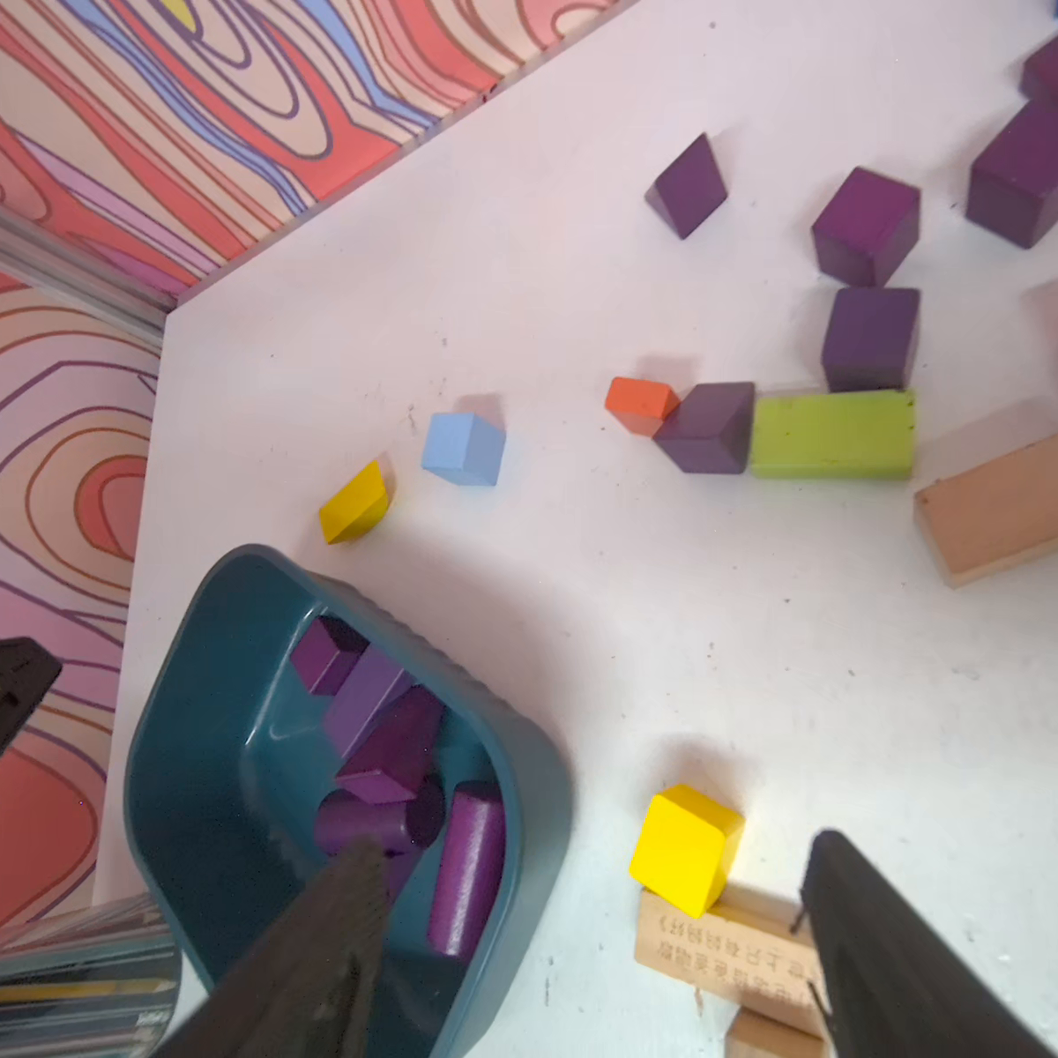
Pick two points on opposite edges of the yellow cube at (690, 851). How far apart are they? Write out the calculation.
Actual size ≈ 3.5 cm
Edge pixels: (643, 825), (728, 872)
Apparent size = sqrt((728 - 643)^2 + (872 - 825)^2) = 97 px
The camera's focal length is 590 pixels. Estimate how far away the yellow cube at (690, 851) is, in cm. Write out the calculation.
Depth = focal length * actual size / apparent size = 590 * 3.5 / 97 = 21.3 cm
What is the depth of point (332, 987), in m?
0.076
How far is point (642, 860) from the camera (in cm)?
22.4
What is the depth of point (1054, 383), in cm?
22.2
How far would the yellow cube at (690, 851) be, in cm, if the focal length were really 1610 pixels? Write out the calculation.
Depth = focal length * actual size / apparent size = 1610 * 3.5 / 97 = 58.1 cm
